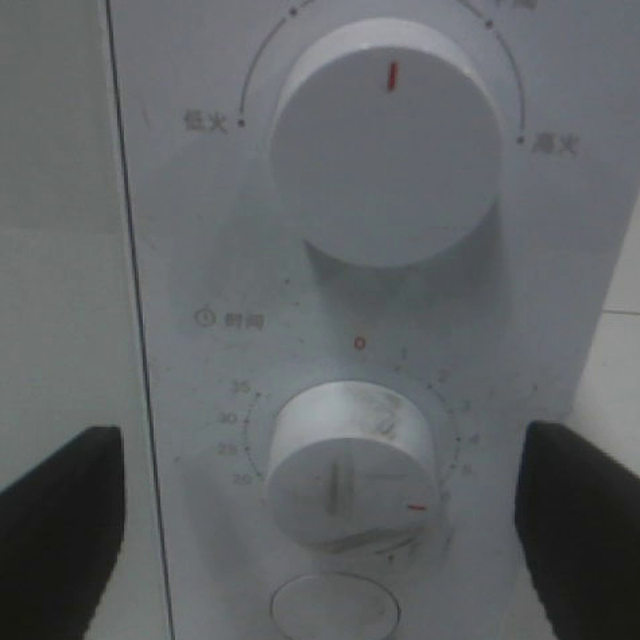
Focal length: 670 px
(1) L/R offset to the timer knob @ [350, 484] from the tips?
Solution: Right: 0.6 cm.
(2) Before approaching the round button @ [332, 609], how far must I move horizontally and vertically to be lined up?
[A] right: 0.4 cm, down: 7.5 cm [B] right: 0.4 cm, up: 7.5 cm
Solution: [A]
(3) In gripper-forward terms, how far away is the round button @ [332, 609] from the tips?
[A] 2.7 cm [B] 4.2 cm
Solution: [B]
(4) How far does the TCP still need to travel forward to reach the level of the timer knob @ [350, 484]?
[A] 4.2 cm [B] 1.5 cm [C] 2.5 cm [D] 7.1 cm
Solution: [B]
